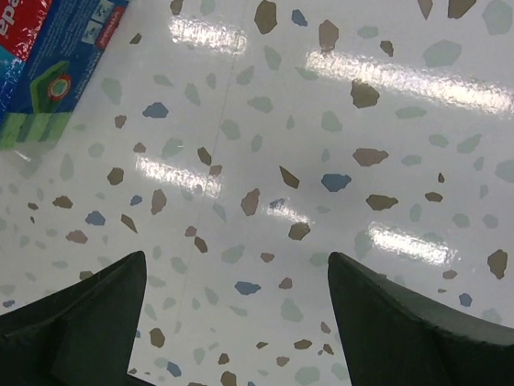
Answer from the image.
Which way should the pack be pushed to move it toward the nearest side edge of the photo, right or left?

left

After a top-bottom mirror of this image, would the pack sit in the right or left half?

left

